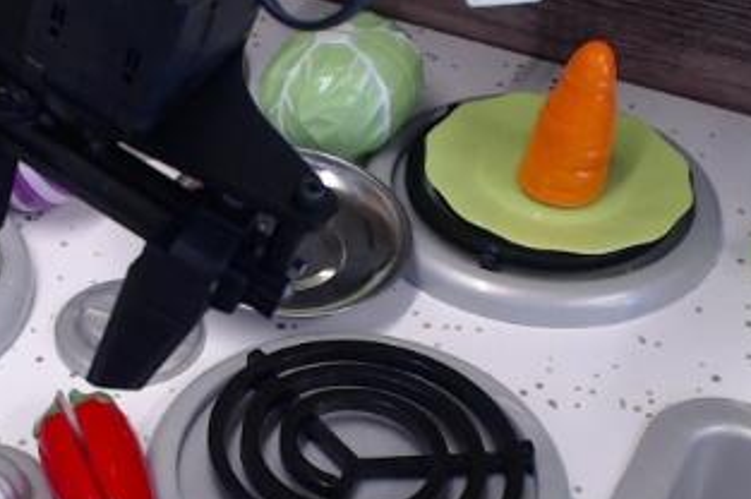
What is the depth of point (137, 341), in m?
0.301
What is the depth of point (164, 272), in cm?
28.4
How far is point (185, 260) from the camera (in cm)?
28.0
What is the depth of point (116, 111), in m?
0.270
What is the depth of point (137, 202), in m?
0.290
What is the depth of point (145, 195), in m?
0.289
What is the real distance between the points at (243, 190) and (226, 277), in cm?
2.4
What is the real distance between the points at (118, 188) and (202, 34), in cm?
3.6
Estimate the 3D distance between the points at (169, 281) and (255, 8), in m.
0.058
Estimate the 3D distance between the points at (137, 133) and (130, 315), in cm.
4.1
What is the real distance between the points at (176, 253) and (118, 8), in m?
0.048
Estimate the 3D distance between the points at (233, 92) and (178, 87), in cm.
1.6
